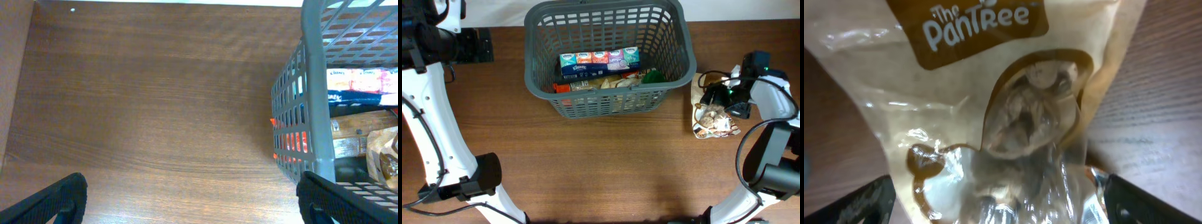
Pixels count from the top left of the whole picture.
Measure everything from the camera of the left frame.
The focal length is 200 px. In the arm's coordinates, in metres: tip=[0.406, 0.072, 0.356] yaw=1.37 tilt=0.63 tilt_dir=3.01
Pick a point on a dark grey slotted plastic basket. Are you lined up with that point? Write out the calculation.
Dark grey slotted plastic basket: at (314, 93)
Where the gripper would land if lowered vertically: (206, 154)
Gap right in the picture ≈ 0.104 m
Gap up in the picture ≈ 0.068 m
Picture right, in the arm's axes = (cos(yaw), sin(yaw)) = (cos(1.37), sin(1.37)) = (0.199, 0.980)
Picture up, in the arm's axes = (-sin(yaw), cos(yaw)) = (-0.980, 0.199)
Move = gap right × picture right + gap up × picture up = 0.104 × (0.199, 0.980) + 0.068 × (-0.980, 0.199) = (-0.046, 0.115) m
Goal = tip + move = (0.406, 0.072) + (-0.046, 0.115) = (0.360, 0.187) m
Length of the move = √((-0.046)² + 0.115²) = 0.124 m
Lined up (within 0.02 m)? 0.124 ≥ 0.02, so no
